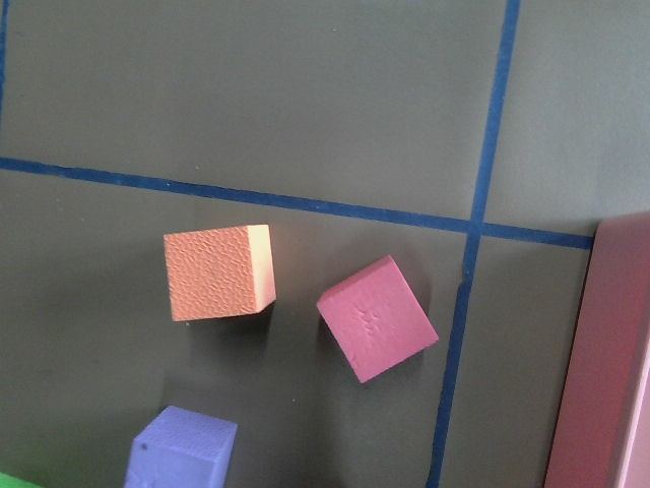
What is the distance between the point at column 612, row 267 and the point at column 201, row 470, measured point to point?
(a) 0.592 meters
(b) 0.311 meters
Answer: b
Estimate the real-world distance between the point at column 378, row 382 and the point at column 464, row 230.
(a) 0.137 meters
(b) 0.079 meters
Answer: a
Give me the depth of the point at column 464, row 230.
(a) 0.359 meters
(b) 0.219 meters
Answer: a
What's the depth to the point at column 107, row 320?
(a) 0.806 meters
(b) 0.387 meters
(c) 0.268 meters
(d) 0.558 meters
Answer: b
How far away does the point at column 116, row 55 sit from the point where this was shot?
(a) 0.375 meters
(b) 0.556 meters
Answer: a
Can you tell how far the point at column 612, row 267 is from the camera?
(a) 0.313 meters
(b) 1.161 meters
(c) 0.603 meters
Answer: a
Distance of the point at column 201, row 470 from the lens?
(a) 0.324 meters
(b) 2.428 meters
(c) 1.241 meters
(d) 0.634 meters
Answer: a
